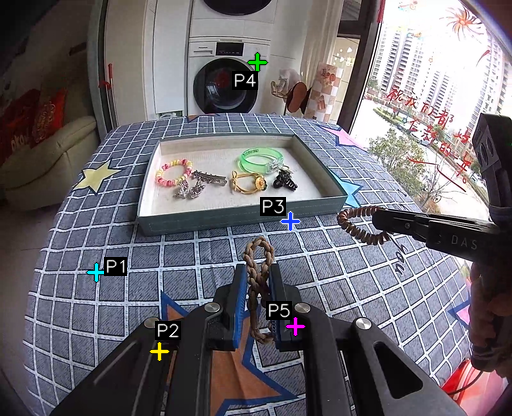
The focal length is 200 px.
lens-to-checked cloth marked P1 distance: 17.4 cm
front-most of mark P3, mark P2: Mark P2
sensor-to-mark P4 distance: 112.5 cm
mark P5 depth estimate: 6.8 cm
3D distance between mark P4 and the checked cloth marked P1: 155.9 cm
